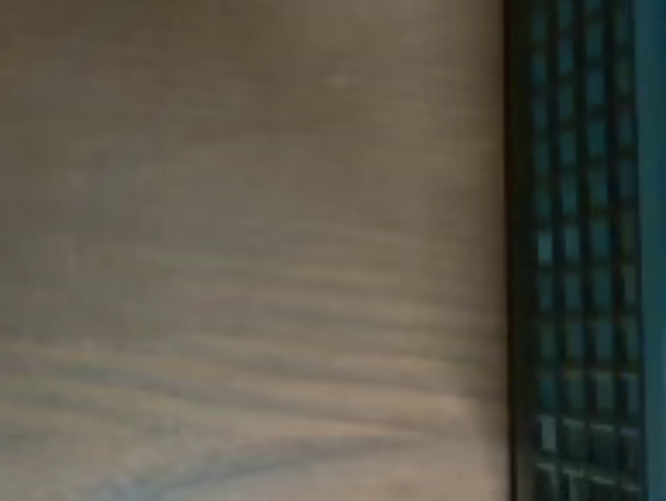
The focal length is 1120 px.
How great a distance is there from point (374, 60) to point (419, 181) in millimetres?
36

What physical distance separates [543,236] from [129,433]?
0.120 metres

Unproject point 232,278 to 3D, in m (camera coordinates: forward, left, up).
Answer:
(0.300, 0.028, -0.007)

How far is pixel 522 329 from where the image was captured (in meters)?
0.315

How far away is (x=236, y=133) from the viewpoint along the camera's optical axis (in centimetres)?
30.5

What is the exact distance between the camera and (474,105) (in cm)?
32.9

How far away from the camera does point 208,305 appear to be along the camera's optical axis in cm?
29.8

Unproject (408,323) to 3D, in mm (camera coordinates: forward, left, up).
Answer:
(316, -19, -19)

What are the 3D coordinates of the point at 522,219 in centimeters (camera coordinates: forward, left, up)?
(31.7, -5.0, 0.9)

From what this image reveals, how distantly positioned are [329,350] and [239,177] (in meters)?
0.052

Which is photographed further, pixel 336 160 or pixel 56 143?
pixel 336 160

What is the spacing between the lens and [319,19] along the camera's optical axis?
316mm

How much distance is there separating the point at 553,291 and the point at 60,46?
0.144 metres

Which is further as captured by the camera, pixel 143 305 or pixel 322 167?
pixel 322 167

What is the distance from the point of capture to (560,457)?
292 millimetres

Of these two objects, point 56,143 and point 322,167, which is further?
point 322,167

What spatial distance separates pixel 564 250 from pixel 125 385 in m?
0.117

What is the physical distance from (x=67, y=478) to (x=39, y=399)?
2.1cm

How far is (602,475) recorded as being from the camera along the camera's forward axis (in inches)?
10.67

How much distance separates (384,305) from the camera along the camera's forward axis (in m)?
0.314

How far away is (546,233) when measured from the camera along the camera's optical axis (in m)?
0.303
